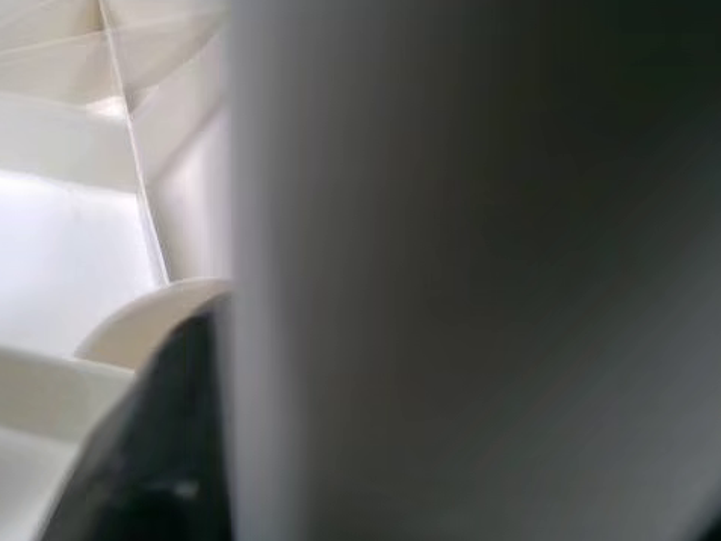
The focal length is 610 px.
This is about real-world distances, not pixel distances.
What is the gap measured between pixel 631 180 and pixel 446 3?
0.018 meters

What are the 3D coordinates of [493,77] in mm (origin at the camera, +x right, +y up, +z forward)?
(9, 13, 41)

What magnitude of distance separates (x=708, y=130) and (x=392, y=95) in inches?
0.86

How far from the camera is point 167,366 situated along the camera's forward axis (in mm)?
61

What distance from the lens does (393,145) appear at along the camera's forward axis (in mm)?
45

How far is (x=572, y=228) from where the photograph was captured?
1.79 inches

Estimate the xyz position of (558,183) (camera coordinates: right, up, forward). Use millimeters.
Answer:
(14, 6, 44)

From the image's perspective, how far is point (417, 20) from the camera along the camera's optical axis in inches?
1.64

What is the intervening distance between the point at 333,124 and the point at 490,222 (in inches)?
0.58

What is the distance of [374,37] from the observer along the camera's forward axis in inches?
1.71

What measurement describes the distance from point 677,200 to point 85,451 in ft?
0.187

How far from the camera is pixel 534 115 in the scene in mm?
42

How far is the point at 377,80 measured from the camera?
4.4 cm

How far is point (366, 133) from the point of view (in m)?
0.047

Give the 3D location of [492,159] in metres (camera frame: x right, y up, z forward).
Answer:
(0.009, 0.008, 0.044)

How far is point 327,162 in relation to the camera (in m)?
0.050
